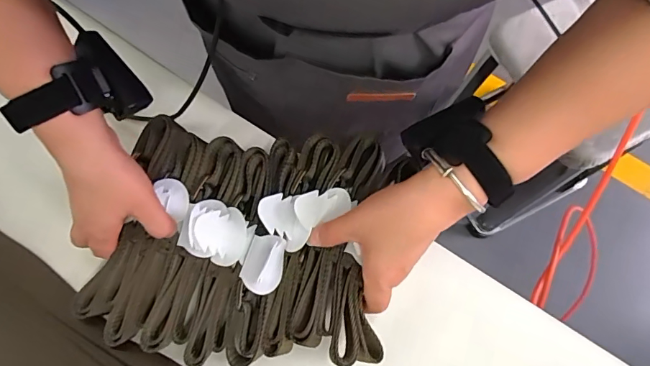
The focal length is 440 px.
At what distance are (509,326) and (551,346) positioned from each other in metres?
0.038

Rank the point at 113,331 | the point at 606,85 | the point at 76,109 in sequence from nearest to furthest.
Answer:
the point at 606,85, the point at 76,109, the point at 113,331

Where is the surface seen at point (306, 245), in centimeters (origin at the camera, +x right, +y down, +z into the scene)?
(-1.6, 5.4, 38.4)

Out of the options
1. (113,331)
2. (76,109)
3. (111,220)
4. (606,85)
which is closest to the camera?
(606,85)

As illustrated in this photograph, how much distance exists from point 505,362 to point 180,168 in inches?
13.92

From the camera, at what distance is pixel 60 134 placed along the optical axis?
0.321m

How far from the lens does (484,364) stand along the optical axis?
409 mm

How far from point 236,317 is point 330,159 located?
0.168 meters

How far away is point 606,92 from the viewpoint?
281 millimetres

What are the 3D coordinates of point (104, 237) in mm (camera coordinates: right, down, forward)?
(-178, 44, 360)

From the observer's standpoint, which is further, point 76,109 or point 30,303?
point 30,303

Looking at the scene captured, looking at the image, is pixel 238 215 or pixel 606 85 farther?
pixel 238 215

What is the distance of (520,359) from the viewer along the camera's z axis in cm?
40.2

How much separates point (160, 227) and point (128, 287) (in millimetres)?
75

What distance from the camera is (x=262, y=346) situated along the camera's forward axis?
1.248 feet

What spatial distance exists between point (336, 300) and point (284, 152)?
0.487ft

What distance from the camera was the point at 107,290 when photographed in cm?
39.6

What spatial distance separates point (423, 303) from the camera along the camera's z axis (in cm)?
42.7

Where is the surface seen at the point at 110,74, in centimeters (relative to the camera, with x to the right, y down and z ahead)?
(-17.2, -8.7, 35.5)

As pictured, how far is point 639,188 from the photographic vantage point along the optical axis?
1.339 m

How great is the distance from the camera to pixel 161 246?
400 mm

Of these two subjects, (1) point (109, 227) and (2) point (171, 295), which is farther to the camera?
(2) point (171, 295)

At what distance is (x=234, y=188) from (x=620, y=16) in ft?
1.078
